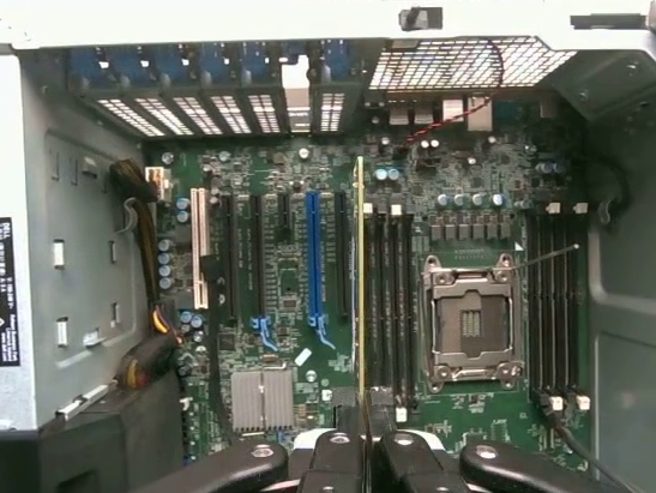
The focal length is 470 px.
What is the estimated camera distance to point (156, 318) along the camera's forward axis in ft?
1.046

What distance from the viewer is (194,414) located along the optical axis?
1.144 feet

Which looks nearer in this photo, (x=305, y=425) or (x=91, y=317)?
(x=91, y=317)

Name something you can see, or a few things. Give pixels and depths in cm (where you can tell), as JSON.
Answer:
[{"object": "processor socket", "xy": [470, 322], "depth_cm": 35.1}, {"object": "ram", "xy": [361, 288]}]

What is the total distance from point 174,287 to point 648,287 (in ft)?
1.059

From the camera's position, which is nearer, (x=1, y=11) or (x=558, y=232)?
(x=1, y=11)

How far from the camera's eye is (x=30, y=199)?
0.681ft

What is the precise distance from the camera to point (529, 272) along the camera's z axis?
35.4 cm

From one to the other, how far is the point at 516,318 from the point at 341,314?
0.435ft

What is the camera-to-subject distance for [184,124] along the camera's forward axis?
31.1 cm

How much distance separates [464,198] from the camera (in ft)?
1.159

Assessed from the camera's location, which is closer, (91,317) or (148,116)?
(91,317)

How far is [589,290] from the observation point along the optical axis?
1.168 ft

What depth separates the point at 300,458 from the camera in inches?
4.13

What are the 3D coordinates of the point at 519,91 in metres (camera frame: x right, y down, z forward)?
(0.133, -0.107, 0.326)

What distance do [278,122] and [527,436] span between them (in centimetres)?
29.5

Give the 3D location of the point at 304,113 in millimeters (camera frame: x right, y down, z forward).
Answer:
(-15, -83, 297)

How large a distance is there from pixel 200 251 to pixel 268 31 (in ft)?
0.581
